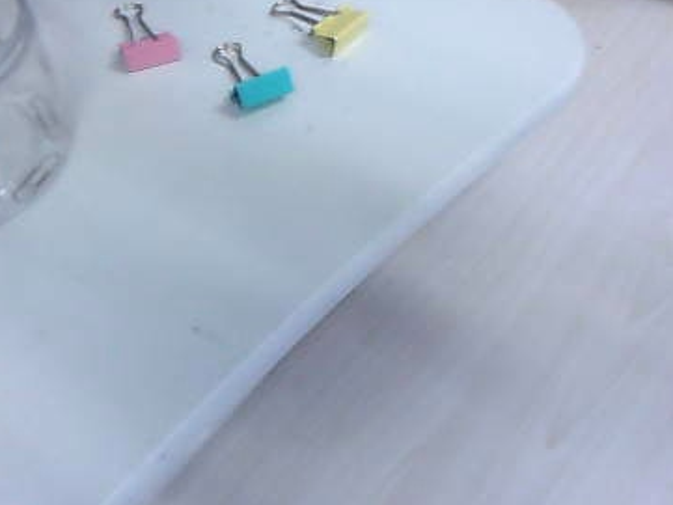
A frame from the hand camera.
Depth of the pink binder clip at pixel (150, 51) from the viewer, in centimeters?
38.9 cm
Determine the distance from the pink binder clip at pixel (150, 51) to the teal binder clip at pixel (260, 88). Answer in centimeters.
6.1 cm
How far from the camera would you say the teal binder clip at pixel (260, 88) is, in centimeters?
36.8 cm
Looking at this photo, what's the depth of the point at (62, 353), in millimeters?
300 mm
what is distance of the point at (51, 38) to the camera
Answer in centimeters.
40.5 cm
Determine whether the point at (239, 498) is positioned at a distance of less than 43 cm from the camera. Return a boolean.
true
